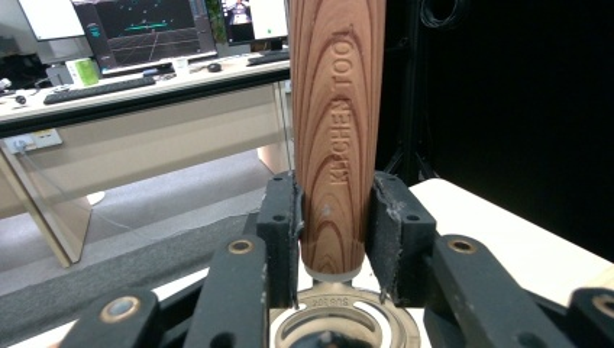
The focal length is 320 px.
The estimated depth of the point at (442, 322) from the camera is 0.07 m.
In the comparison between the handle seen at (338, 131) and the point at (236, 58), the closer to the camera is the handle seen at (338, 131).
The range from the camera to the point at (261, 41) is 2.29 m.
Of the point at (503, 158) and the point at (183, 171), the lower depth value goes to the point at (503, 158).
